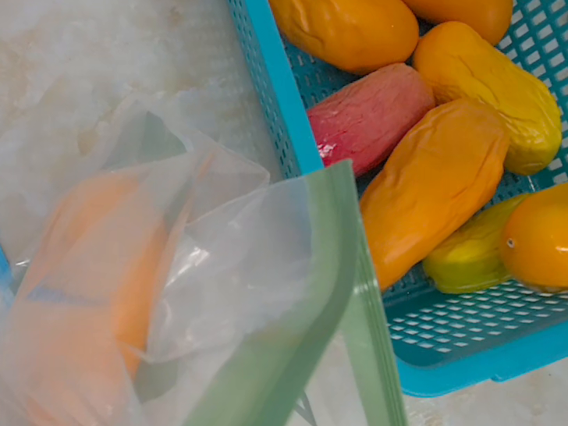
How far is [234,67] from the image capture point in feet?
1.28

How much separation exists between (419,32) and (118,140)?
220 millimetres

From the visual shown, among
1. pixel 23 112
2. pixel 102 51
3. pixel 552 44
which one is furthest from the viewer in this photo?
pixel 552 44

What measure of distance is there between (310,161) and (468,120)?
0.12m

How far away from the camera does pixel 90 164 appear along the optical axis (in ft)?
1.10

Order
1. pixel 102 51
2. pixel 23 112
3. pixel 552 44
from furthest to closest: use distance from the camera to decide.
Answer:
1. pixel 552 44
2. pixel 102 51
3. pixel 23 112

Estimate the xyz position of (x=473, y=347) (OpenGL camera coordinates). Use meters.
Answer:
(0.089, -0.062, -0.273)

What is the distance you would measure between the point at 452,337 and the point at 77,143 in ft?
0.82

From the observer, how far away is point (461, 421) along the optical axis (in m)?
0.37

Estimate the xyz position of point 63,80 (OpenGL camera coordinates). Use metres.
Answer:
(-0.151, 0.084, -0.344)

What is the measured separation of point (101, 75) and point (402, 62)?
0.20 meters

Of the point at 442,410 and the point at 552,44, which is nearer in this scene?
the point at 442,410

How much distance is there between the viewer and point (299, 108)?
0.27 meters

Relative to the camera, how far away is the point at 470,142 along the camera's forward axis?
1.112ft

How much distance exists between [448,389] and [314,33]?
0.22m

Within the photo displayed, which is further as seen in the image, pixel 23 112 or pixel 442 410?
pixel 442 410

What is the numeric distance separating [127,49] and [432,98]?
209 mm

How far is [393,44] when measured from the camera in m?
0.38

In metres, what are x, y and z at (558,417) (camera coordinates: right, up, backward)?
(0.186, -0.135, -0.399)

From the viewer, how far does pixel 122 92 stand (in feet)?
1.17

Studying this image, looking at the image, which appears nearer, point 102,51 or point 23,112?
point 23,112

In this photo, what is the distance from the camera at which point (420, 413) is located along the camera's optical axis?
366 mm

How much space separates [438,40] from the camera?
1.267ft
